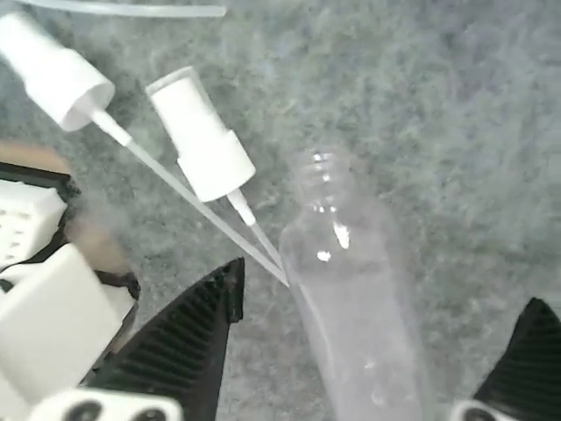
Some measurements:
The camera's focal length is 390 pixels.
Between point (88, 286) and point (306, 290), the object deeper in the scene is point (306, 290).
Between the uncapped bottle located at (351, 288) and point (186, 152), the one that lies farther from the camera is the uncapped bottle located at (351, 288).
Along the viewing axis, point (261, 290) lies beyond point (219, 320) by 7.4 cm.
From where the picture was taken, point (424, 86) is about 13.4 cm away.
Along the camera's viewing axis, point (235, 173) is 14.8 cm out.
The distance separating the uncapped bottle located at (351, 288) and point (235, 173) is roughly 7.2 cm.
Straight-line distance, point (306, 290) to point (261, 290): 2.2 cm.
